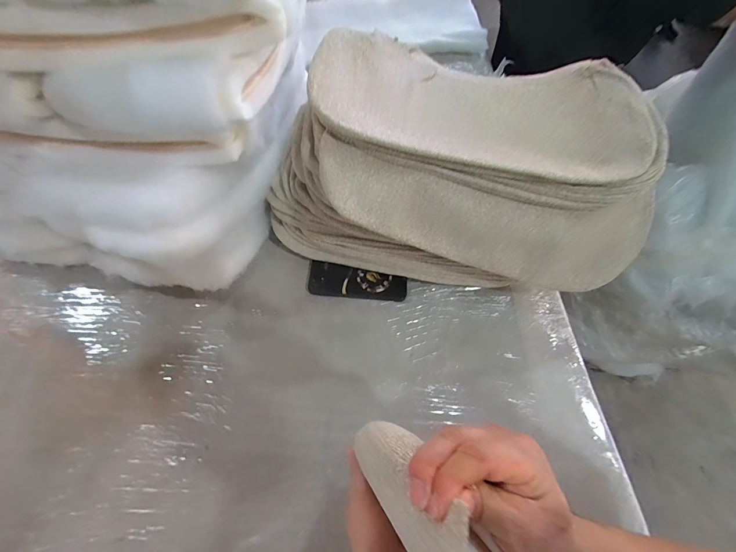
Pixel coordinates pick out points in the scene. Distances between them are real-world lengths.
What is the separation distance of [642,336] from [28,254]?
1.36 metres

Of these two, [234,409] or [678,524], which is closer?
[234,409]

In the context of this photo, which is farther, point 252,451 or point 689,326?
point 689,326

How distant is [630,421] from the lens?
3.804ft

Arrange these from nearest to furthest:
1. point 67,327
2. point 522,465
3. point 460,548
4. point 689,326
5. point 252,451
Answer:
1. point 460,548
2. point 522,465
3. point 252,451
4. point 67,327
5. point 689,326

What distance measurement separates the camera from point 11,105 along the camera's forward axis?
33.1cm

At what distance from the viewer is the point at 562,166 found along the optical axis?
0.43 m

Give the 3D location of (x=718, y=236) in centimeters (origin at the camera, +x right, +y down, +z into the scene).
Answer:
(84.1, -9.4, 79.8)

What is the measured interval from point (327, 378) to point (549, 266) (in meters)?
0.36

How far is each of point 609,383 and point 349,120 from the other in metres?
1.31

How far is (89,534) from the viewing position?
39.7cm

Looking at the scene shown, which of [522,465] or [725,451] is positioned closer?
[522,465]

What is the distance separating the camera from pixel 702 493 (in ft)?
3.56

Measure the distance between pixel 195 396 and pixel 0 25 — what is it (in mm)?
436

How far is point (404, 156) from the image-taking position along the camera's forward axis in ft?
1.29

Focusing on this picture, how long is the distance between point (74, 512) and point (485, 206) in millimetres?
633

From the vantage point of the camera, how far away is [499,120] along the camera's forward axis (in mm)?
489

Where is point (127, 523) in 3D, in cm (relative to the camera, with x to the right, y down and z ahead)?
(-29.2, 30.2, 40.5)

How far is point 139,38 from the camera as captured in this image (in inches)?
11.56

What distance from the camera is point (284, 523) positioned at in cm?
41.7

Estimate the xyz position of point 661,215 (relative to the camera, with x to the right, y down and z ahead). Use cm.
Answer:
(70.0, -14.5, 79.3)

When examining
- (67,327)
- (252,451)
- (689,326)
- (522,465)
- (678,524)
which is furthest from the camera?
(678,524)

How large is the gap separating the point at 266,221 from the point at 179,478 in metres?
0.39
